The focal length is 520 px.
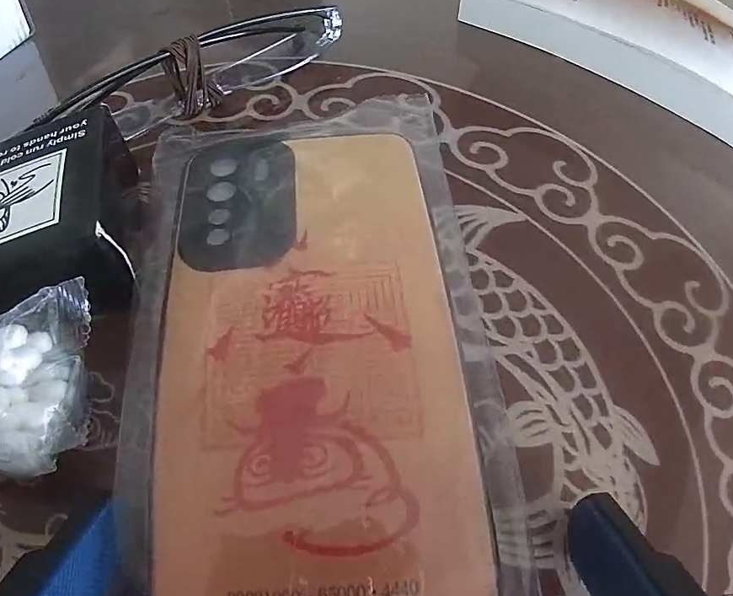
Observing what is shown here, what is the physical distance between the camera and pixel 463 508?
0.100 meters

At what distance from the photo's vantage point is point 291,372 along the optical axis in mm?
116

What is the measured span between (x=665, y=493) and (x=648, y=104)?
0.600 feet

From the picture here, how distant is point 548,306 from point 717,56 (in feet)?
0.647

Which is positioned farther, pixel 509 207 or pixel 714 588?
pixel 509 207

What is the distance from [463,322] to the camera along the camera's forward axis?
0.447ft

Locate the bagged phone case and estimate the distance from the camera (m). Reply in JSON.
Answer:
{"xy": [330, 434], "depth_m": 0.108}

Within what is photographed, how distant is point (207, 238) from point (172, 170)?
0.043 m

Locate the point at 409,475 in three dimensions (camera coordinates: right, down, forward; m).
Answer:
(0.009, 0.037, 0.104)

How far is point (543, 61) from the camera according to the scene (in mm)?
222

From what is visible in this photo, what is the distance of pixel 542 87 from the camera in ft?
0.682

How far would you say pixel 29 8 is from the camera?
0.281 m

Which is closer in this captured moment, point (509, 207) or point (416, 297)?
point (416, 297)

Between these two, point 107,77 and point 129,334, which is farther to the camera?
point 107,77

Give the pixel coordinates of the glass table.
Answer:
(718, 240)

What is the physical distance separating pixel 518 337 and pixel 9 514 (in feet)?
0.480

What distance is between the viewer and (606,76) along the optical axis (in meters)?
0.218

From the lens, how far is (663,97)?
0.680 ft

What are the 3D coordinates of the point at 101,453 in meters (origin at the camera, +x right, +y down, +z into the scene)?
(-0.067, 0.038, 0.115)
